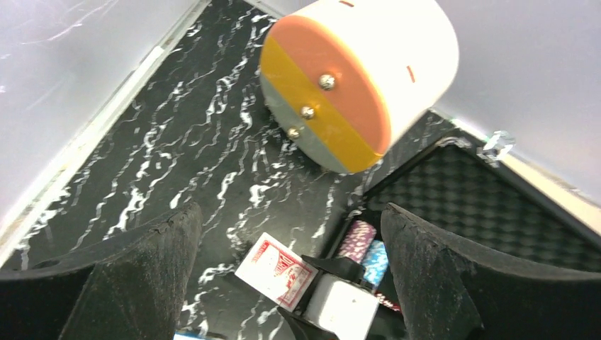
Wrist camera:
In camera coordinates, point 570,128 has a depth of 24 in.
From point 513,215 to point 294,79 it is 14 in.
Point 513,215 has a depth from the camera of 16 in.
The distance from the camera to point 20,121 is 15 in.
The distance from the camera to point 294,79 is 16 in.
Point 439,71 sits 15 in from the camera.
